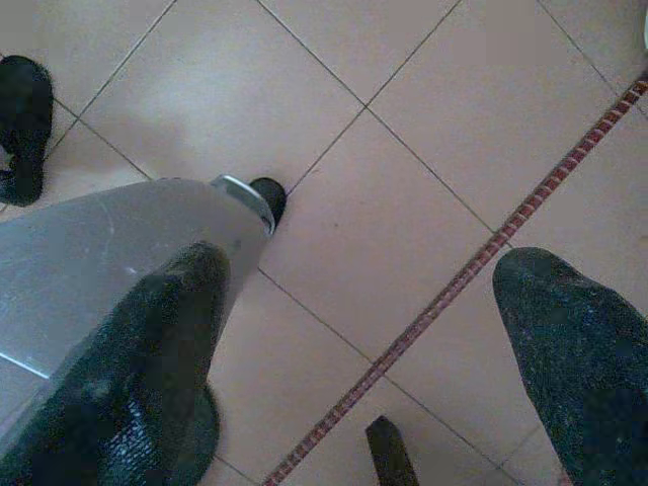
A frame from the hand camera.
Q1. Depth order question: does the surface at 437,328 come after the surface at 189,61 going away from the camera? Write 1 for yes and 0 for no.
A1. 1

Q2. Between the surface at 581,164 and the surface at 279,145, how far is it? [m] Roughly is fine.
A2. 0.48 m

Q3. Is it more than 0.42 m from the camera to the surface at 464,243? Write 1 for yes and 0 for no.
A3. 1

